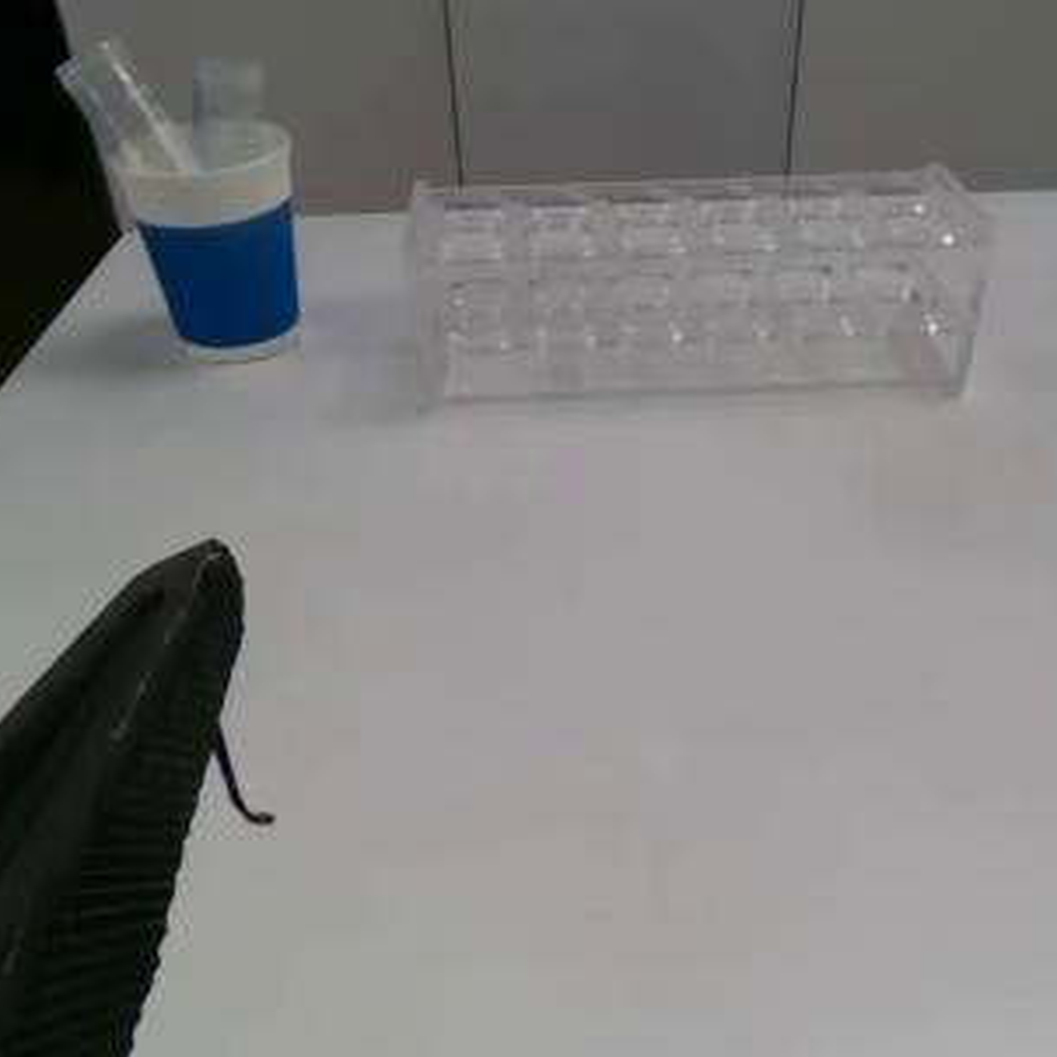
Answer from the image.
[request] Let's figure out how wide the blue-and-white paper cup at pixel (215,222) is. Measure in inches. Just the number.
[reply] 2.5
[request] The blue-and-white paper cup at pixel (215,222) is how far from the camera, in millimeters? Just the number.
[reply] 486
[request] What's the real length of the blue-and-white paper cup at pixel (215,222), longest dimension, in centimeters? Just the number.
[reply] 10.5
